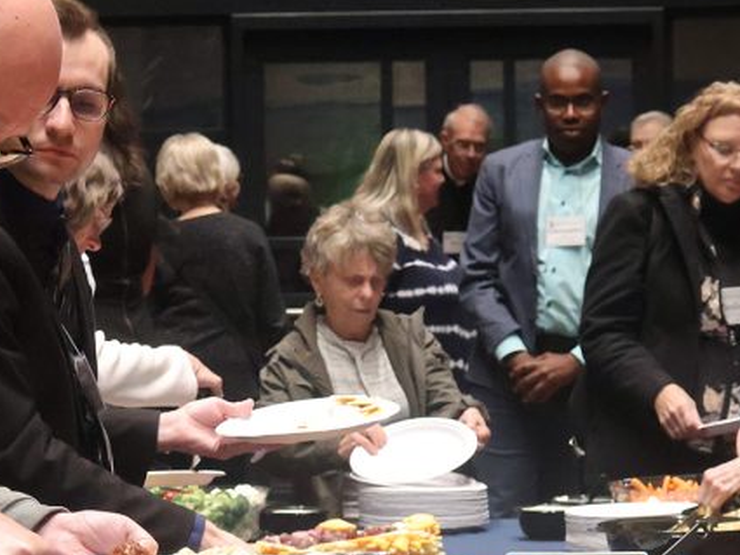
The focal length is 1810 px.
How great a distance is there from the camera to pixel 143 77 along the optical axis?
7889 millimetres

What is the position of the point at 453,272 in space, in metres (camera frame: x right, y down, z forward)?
(0.24, -0.02, 5.29)

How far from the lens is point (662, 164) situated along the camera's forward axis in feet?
14.5

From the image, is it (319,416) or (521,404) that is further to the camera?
(521,404)

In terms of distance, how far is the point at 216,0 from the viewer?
780 centimetres

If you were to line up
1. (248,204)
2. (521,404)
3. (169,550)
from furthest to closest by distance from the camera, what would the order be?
1. (248,204)
2. (521,404)
3. (169,550)

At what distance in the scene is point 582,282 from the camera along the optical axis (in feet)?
16.7

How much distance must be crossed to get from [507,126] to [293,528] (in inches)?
183

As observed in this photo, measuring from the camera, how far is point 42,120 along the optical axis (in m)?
2.24

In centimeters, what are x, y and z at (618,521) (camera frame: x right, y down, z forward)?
(43, 42, 318)

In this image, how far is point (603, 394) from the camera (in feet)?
14.2

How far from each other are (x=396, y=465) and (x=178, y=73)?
4.37 meters

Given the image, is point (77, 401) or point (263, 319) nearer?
point (77, 401)

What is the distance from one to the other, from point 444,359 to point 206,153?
3.85ft

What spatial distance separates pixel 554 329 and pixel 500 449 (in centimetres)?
37

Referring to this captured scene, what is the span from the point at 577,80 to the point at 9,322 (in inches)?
128

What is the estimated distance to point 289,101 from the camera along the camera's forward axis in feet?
26.0

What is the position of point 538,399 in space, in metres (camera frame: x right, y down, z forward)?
(0.46, 0.33, 4.93)

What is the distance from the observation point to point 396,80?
25.9 ft

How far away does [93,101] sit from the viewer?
7.48 feet

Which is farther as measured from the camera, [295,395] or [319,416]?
[295,395]

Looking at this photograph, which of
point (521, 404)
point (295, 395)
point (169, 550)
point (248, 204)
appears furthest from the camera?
point (248, 204)

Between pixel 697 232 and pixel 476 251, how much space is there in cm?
103
